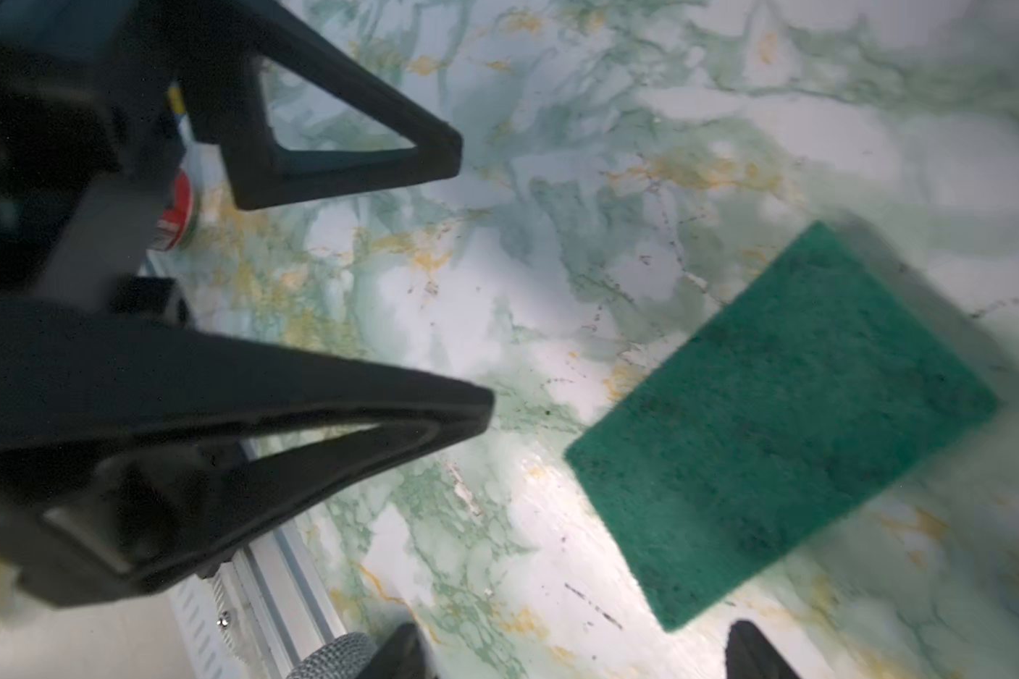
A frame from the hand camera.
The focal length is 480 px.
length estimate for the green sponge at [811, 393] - 11.2 cm
